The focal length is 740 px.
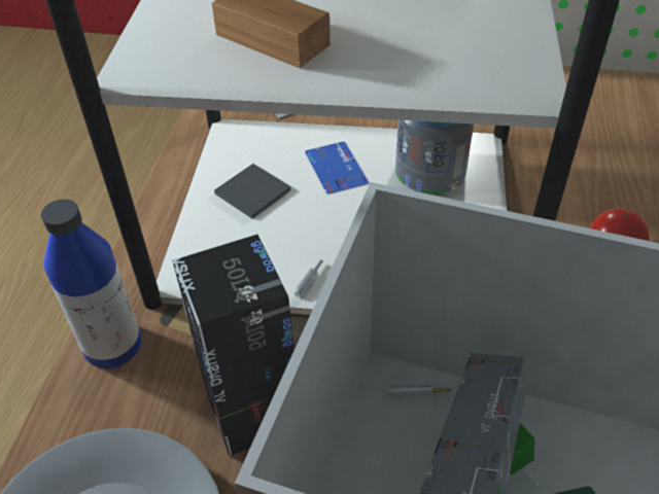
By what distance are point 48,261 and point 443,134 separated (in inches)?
16.60

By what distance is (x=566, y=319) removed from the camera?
600 millimetres

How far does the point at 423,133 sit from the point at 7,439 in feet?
3.426

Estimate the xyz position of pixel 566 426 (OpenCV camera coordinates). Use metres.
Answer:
(0.214, 0.162, 0.667)

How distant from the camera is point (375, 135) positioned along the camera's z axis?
3.102 ft

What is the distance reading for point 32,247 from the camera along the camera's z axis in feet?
5.678

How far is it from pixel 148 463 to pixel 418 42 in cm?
43.0

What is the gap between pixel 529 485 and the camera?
606mm

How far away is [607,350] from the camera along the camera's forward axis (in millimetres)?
610

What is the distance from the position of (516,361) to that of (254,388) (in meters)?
0.216

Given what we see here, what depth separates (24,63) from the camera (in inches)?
89.21

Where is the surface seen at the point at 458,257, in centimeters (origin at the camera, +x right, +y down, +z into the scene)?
(10.3, 0.9, 59.1)

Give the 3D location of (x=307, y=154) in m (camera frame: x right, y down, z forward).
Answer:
(-0.028, -0.115, 0.920)

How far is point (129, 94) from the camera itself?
581 mm

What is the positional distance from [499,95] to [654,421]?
0.325m

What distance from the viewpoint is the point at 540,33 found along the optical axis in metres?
0.630

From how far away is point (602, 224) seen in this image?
30.63 inches

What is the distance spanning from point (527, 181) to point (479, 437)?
458 mm
